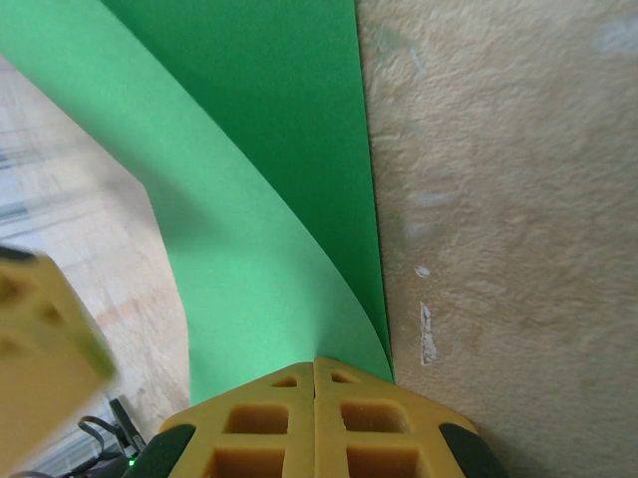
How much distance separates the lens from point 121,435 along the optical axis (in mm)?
456

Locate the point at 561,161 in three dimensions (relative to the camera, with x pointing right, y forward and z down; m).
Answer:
(0.026, 0.041, -0.008)

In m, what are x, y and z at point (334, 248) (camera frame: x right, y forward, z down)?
(0.003, 0.071, 0.002)

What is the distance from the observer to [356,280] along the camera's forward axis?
0.231 feet

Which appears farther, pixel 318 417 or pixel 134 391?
pixel 134 391

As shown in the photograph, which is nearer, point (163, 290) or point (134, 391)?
point (163, 290)

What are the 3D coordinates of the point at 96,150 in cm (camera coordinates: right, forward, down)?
(-9.6, 16.9, -3.7)

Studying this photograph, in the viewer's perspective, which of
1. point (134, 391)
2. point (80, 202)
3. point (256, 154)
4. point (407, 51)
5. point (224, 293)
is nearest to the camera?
point (407, 51)

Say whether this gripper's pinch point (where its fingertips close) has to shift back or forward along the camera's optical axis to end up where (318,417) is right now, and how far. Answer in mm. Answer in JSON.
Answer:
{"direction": "back", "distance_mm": 28}

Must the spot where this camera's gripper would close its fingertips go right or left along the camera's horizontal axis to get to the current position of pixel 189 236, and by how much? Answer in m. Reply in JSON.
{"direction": "left", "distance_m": 0.040}

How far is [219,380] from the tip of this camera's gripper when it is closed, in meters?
0.073

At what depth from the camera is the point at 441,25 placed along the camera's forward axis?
0.045m

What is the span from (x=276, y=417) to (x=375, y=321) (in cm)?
2.6

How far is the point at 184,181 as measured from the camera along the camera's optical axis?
0.342 ft

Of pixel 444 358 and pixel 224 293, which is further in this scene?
pixel 224 293

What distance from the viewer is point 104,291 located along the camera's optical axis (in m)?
0.278

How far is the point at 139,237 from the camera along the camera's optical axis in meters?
0.166

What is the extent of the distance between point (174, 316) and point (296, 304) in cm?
9.9

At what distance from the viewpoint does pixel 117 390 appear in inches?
17.92

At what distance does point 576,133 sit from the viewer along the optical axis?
0.039m

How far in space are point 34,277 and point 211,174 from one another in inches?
2.06

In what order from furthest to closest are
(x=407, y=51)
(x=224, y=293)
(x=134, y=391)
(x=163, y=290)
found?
(x=134, y=391) > (x=163, y=290) > (x=224, y=293) > (x=407, y=51)

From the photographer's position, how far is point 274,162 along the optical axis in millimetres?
71

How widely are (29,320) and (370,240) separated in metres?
0.077

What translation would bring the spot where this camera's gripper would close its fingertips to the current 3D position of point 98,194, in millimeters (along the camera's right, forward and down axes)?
(-109, 100, -55)

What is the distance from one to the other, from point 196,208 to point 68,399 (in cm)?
5.3
